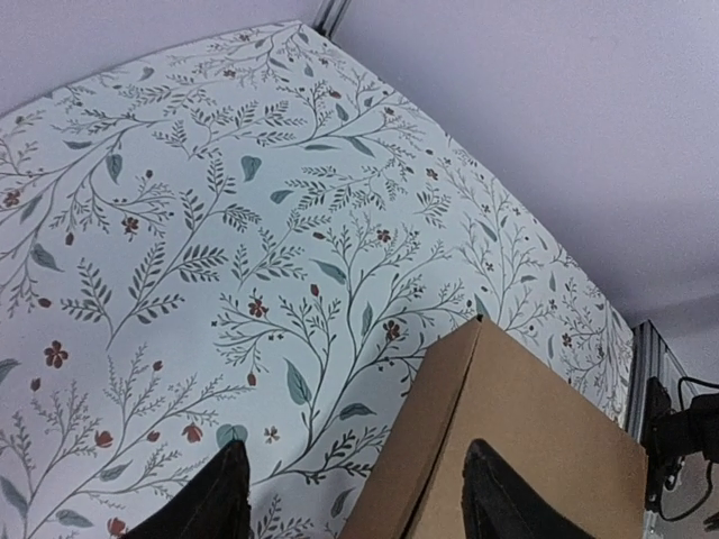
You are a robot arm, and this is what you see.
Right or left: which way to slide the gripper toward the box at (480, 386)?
right
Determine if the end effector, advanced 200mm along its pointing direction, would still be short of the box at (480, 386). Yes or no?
no
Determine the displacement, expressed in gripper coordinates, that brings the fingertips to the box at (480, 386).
right: 77mm, then down: 77mm, then forward: 108mm
